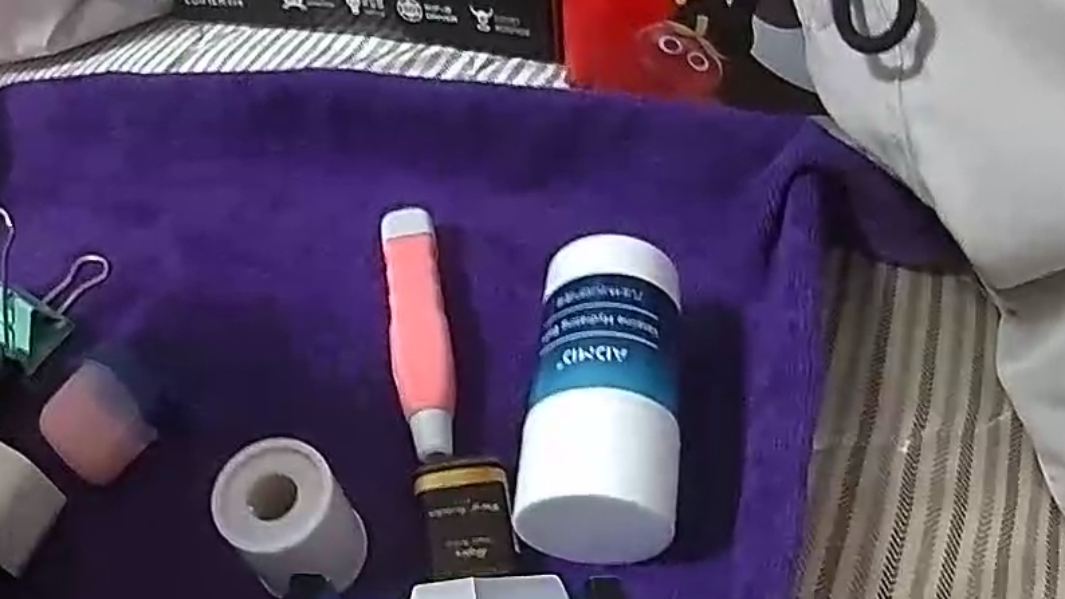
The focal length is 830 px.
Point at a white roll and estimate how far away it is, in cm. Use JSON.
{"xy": [278, 503], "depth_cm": 18.5}
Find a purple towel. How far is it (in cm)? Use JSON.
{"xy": [234, 200], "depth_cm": 28.6}
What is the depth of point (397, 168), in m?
0.272
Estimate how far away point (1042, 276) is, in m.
0.166
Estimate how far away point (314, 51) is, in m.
0.355
